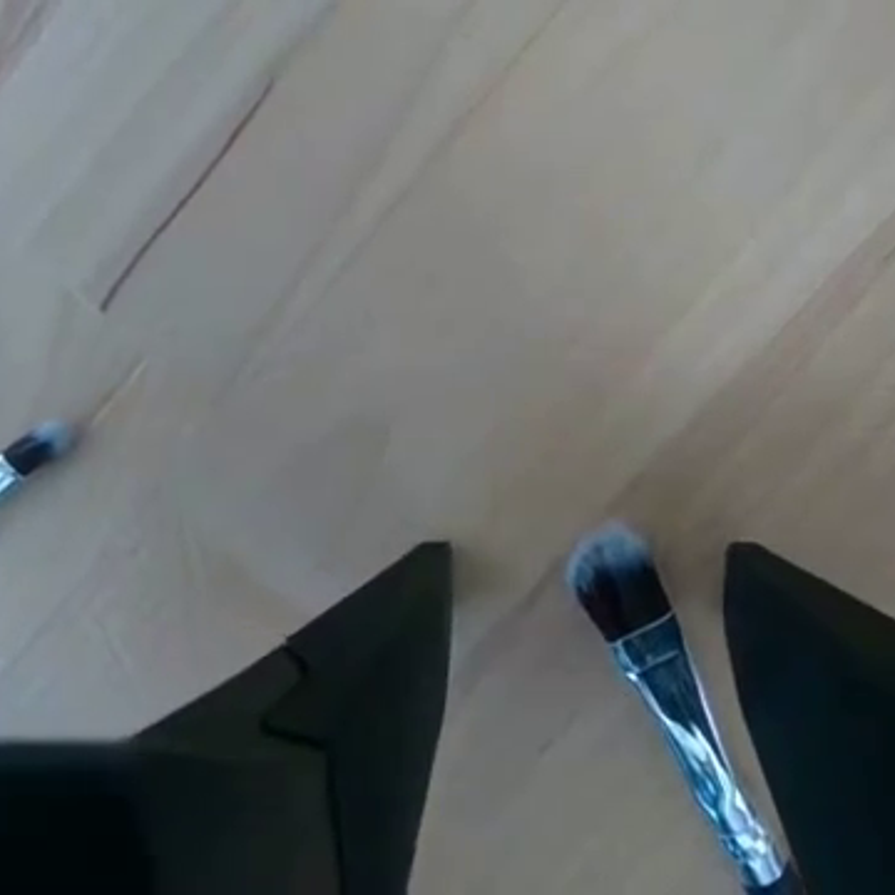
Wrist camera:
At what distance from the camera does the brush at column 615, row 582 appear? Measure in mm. 103 mm
